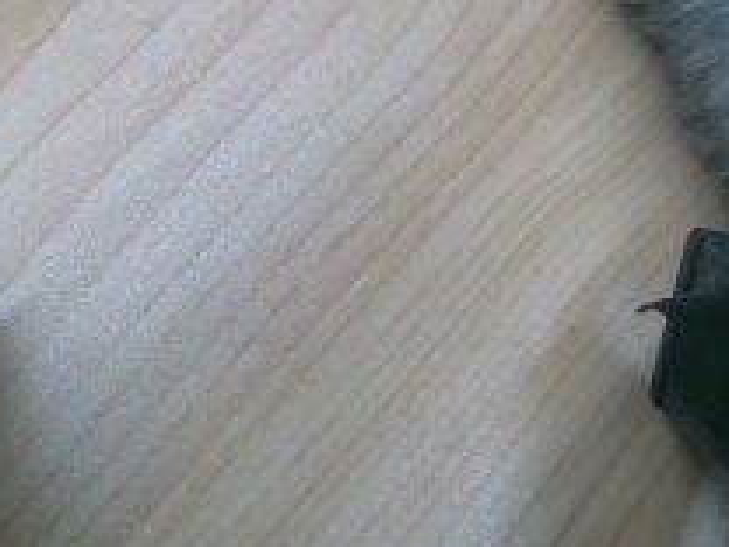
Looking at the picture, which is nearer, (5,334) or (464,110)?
(5,334)

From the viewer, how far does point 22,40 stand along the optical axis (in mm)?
113

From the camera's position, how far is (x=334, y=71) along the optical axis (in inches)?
4.63

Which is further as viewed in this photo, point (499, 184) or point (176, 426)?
point (499, 184)

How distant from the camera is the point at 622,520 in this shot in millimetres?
97

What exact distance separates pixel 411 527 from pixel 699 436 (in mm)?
34

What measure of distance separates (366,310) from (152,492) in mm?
36

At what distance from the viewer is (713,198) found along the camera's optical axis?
0.12 m

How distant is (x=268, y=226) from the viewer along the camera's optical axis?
10.6 centimetres

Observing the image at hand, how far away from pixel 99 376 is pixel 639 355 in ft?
0.23

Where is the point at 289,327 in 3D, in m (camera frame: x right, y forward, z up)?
(-0.010, 0.100, -0.007)

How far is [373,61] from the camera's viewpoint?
0.392 feet

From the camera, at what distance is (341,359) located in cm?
10.0

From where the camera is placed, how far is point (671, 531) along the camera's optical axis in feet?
0.32

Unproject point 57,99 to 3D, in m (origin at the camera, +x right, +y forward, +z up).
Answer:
(-0.046, 0.109, 0.026)

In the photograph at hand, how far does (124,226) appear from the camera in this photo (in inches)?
4.04

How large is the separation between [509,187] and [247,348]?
45 millimetres

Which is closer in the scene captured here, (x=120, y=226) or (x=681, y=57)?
(x=120, y=226)

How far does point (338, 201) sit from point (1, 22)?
0.06 m

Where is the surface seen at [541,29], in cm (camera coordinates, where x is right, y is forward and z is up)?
(2.7, 12.6, 3.9)

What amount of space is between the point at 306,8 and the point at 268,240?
0.04 m
